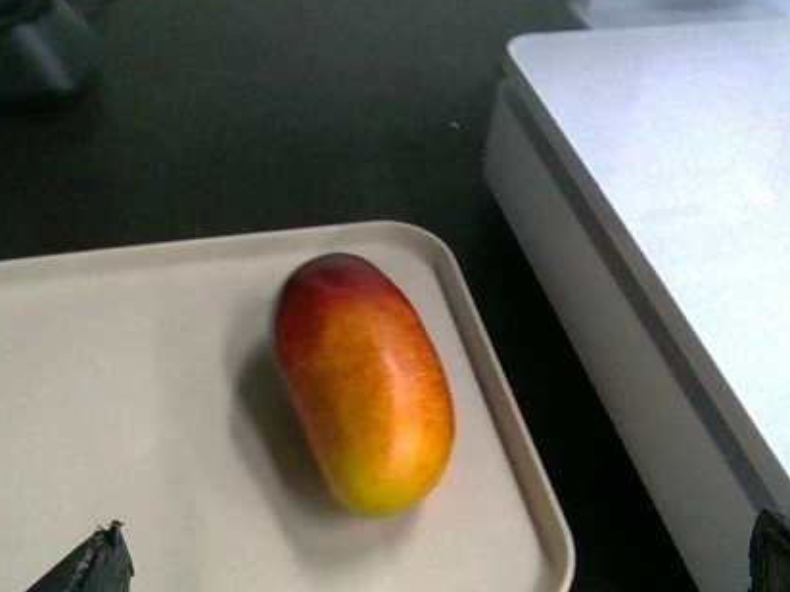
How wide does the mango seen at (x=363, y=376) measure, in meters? 0.056
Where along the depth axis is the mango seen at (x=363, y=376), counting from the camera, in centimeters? 27.1
